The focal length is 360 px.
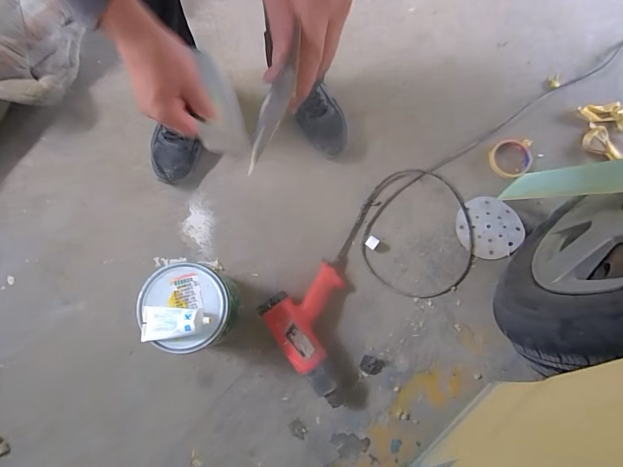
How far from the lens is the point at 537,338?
486 mm

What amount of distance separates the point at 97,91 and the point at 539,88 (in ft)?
3.594

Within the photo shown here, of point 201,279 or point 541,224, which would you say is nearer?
point 201,279

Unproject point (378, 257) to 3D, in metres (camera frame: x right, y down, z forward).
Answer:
(0.152, 0.056, 0.814)

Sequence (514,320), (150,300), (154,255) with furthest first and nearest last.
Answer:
(154,255)
(150,300)
(514,320)

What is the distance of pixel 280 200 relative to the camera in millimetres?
840

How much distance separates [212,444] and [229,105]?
666 mm

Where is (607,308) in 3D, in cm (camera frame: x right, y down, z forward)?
(33.8, 8.6, 41.1)

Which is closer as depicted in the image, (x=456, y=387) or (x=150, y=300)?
(x=150, y=300)

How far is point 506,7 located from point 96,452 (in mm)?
1439

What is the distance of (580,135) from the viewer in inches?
35.39

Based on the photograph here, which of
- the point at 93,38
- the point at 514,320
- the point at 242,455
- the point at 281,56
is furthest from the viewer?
the point at 93,38

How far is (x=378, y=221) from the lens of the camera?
0.829m

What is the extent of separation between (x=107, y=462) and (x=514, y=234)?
38.88 inches

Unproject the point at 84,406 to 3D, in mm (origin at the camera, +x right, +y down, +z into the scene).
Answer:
(-468, 358, 712)

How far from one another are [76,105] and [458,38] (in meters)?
0.985

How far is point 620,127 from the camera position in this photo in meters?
0.902

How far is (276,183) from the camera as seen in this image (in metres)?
0.847

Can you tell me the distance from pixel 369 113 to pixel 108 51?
2.181 feet

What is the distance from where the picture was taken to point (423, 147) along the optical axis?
881mm

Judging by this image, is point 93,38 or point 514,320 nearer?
point 514,320

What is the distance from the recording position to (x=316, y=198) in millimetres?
845

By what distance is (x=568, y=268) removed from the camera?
1.920 feet
